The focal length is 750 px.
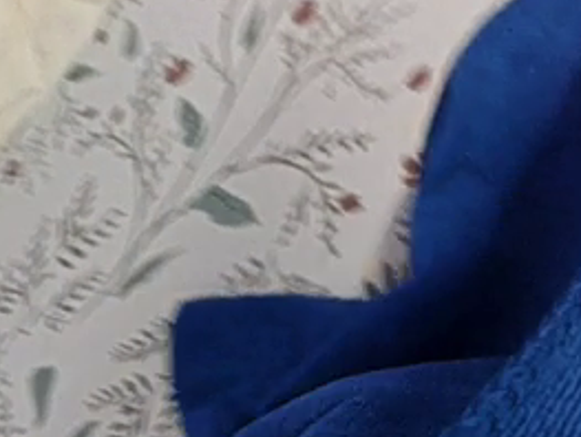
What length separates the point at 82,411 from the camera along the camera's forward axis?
12.92 inches

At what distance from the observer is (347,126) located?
12.04 inches

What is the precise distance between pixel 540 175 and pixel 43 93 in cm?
30.5

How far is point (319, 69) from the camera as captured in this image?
1.063 ft

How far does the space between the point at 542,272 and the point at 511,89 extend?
0.07 meters

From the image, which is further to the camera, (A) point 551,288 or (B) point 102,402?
(B) point 102,402

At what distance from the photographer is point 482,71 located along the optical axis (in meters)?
0.27

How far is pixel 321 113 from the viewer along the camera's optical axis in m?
0.32

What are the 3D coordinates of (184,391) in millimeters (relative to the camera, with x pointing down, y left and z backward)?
(66, 40, -280)

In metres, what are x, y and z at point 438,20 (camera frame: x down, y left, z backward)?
(-0.080, -0.062, -0.299)

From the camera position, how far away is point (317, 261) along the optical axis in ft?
0.95

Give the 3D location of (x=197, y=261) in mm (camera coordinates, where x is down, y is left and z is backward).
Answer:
(19, 40, -323)

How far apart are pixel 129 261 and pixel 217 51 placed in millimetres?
111

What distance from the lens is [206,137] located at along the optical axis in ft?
1.14

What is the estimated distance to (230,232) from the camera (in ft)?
1.05

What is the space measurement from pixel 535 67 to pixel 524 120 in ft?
0.08

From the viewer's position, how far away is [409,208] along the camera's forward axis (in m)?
0.28

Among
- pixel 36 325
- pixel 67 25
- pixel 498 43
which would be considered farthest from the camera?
pixel 67 25

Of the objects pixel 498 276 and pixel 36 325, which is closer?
pixel 498 276

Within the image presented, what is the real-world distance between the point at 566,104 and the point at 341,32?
0.12 m

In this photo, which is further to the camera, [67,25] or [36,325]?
[67,25]

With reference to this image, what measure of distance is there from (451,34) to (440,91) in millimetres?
27

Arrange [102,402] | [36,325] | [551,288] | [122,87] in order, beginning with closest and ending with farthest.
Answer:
[551,288]
[102,402]
[36,325]
[122,87]
